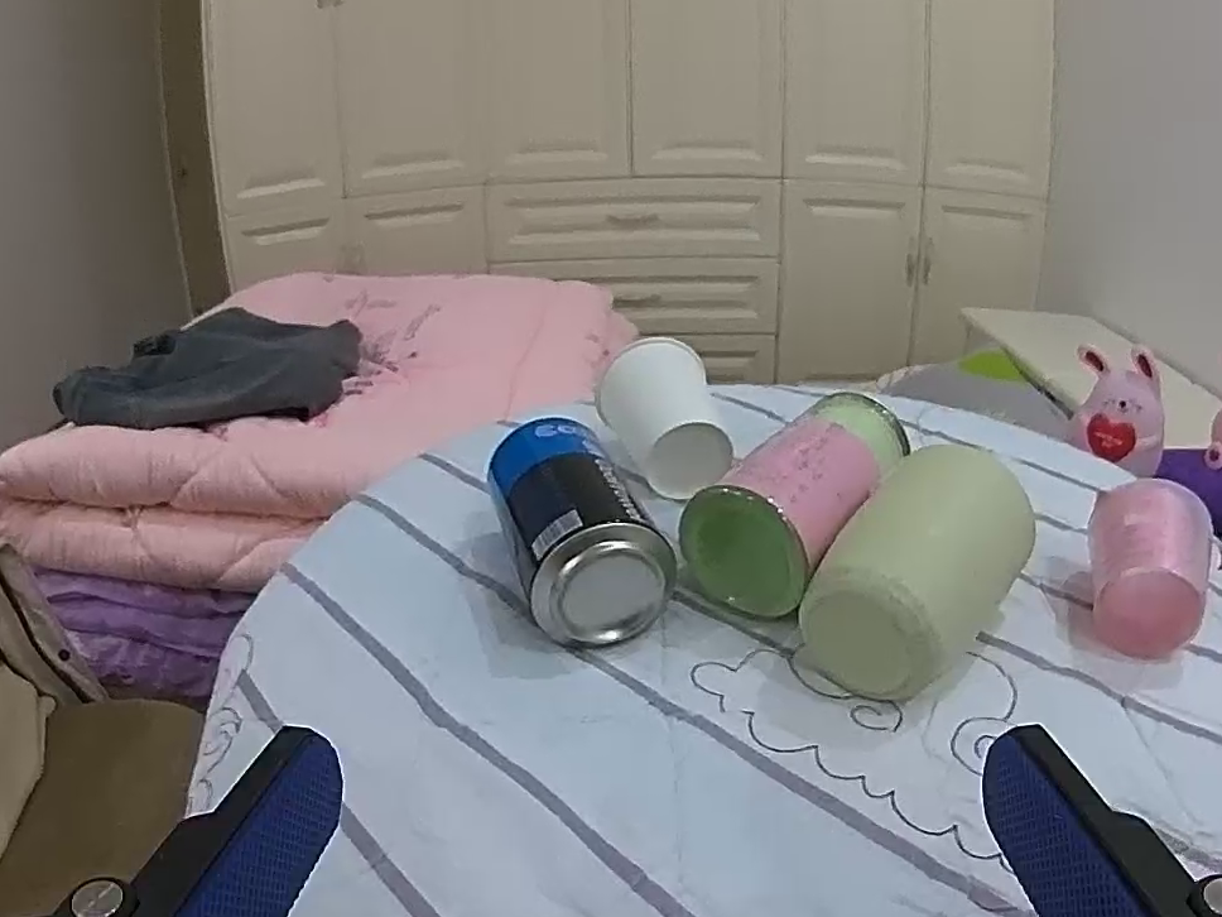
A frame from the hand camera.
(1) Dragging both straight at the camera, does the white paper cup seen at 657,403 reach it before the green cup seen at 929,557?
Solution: No
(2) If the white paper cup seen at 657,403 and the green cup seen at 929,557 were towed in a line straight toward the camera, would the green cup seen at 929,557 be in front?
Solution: Yes
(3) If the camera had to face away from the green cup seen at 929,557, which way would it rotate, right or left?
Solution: Left
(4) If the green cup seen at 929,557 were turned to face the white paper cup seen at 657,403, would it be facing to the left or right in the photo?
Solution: Left
